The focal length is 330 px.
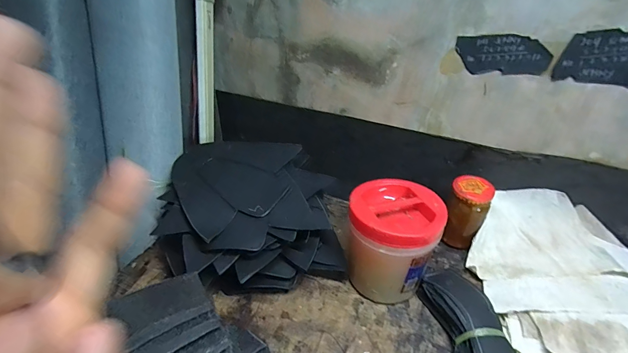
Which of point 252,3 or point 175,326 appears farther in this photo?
point 252,3

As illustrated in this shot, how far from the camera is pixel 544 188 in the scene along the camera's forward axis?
0.53 meters

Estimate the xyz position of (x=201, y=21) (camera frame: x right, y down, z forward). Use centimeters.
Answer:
(-19.0, -26.1, 55.4)

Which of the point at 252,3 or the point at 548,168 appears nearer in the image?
the point at 548,168

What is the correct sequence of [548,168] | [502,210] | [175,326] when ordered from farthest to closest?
1. [502,210]
2. [548,168]
3. [175,326]

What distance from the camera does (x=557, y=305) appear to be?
43.3cm

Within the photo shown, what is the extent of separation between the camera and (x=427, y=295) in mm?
457

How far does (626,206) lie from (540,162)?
0.460ft

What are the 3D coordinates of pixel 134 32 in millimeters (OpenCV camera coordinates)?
(-253, -203, 464)

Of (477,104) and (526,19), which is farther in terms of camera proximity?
(477,104)

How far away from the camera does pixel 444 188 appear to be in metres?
0.59

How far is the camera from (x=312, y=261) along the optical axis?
480 millimetres

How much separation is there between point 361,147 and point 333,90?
12.1cm

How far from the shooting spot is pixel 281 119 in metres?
0.69

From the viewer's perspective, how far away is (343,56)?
563 mm

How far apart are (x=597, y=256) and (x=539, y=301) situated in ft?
0.44

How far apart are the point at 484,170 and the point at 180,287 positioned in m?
0.49

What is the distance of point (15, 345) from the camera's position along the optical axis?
0.322ft

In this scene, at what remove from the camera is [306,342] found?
16.50 inches

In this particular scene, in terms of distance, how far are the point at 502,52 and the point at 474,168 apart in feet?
0.61

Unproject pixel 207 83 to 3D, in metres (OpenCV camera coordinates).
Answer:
(-0.196, -0.171, 0.608)

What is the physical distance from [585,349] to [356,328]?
0.890 ft

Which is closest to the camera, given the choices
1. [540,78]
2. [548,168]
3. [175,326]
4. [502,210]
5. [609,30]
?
[175,326]
